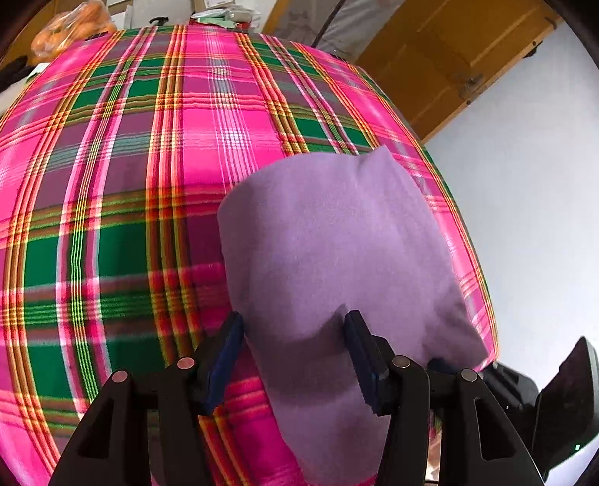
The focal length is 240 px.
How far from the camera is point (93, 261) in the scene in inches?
4.51

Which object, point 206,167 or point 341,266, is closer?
point 341,266

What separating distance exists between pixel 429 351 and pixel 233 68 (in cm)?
39.0

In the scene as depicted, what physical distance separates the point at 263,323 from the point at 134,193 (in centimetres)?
13.6

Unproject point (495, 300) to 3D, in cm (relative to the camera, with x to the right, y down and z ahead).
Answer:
(101.2, 28.0, 88.3)

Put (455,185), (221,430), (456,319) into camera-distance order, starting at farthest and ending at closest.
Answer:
(455,185) > (456,319) > (221,430)

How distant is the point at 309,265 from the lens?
0.110 m

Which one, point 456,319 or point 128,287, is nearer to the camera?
point 128,287

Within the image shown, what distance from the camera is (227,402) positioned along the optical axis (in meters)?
0.119

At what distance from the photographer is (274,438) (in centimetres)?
11.7

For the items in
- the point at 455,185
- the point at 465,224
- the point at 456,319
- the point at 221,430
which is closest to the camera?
the point at 221,430

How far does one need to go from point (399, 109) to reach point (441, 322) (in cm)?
137.0

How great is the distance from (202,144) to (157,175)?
4.8 cm

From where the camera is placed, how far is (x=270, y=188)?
0.372 ft

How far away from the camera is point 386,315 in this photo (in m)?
0.127

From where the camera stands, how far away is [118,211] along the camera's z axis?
0.134m

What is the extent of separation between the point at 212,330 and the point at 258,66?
355mm

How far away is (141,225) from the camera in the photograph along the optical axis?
13.9 cm

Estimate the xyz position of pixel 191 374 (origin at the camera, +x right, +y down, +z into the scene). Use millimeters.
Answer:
(-36, 44, 65)

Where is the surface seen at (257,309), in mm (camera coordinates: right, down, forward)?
(-20, 31, 108)

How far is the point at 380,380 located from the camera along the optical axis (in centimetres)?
6.6

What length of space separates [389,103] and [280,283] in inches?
20.14

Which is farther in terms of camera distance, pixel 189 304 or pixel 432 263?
pixel 432 263
